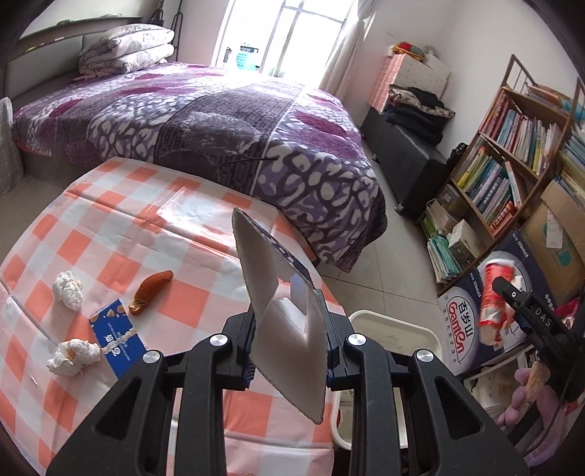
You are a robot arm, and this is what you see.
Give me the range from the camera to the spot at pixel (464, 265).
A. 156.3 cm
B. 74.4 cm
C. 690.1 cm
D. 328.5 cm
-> B
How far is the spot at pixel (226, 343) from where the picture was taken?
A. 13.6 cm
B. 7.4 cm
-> B
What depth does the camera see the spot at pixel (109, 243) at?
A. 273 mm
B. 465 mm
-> A
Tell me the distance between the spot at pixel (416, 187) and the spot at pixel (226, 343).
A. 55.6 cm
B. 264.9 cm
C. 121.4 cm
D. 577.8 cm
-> C
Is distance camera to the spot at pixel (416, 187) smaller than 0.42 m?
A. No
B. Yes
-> A
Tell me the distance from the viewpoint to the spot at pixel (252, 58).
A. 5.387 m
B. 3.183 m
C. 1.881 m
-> B
